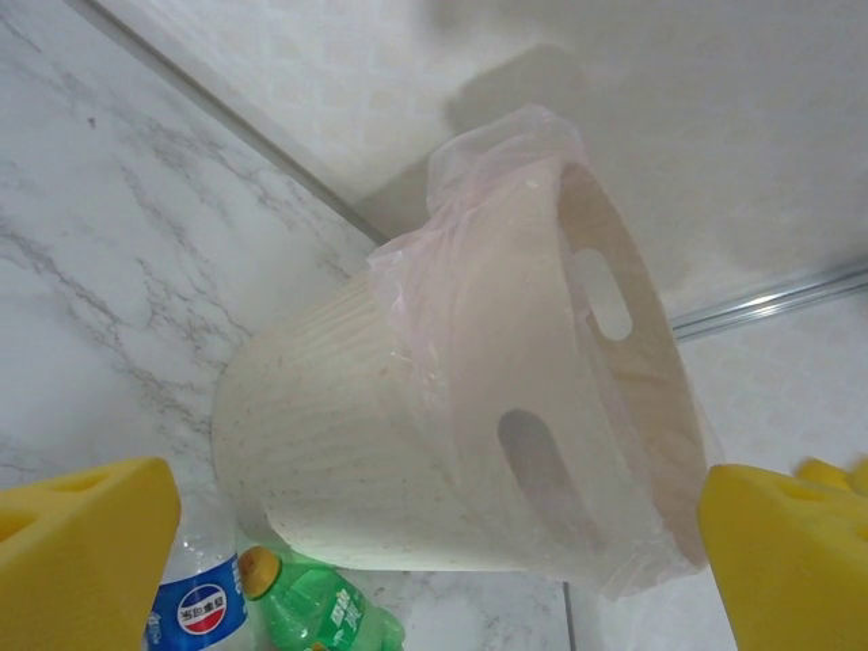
> Judging by the photo, is the green bottle at (319, 610) left of the gripper fingertips or right of them?
A. right
B. left
B.
> To open up space between the gripper and the blue-label bottle at (201, 613), which way should the gripper move sideways?
A. right
B. left
A.
